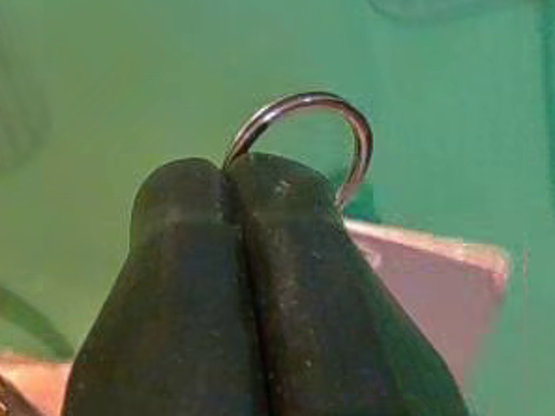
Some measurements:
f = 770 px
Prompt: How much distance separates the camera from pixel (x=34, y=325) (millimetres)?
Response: 138

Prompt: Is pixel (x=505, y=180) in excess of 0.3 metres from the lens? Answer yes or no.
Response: No

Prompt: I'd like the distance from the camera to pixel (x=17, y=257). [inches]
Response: 5.1

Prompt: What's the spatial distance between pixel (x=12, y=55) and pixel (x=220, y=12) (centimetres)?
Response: 3.2

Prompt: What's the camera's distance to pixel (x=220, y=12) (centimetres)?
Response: 11.0

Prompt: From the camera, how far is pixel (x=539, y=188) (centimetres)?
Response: 13.9

